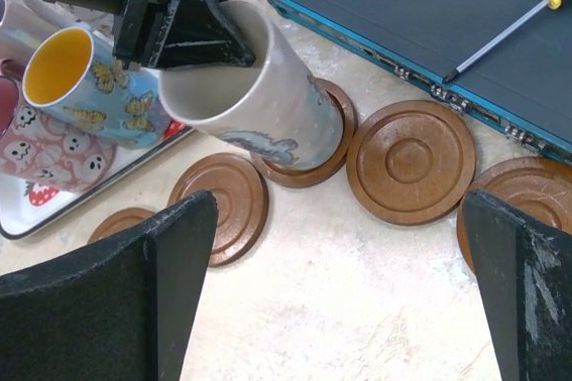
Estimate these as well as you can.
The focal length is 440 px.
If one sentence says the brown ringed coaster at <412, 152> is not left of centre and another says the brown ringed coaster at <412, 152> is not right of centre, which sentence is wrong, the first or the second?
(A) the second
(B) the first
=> (A) the second
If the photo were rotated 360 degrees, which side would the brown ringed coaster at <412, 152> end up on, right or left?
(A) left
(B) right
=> (B) right
